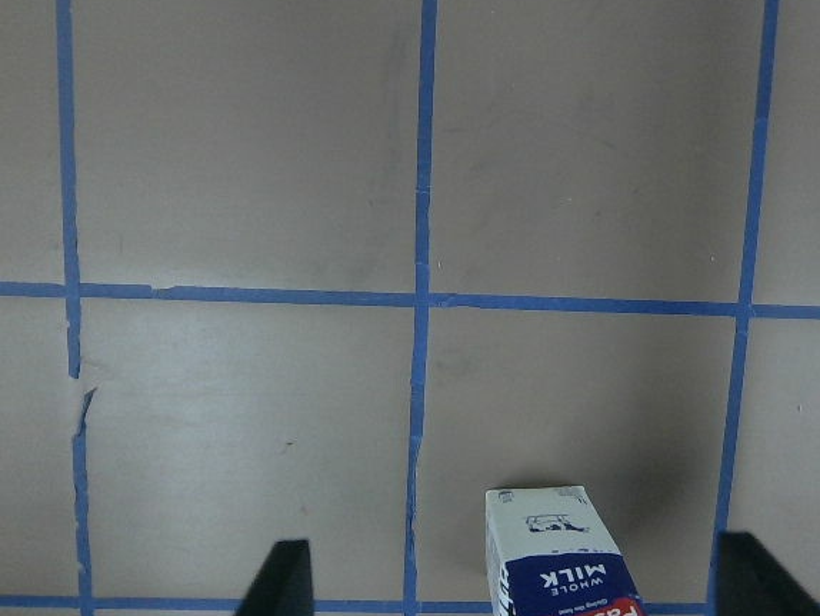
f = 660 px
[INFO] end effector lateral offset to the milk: Right 0.050 m
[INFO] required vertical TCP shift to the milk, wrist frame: Down 0.113 m
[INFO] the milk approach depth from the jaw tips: 0.200 m
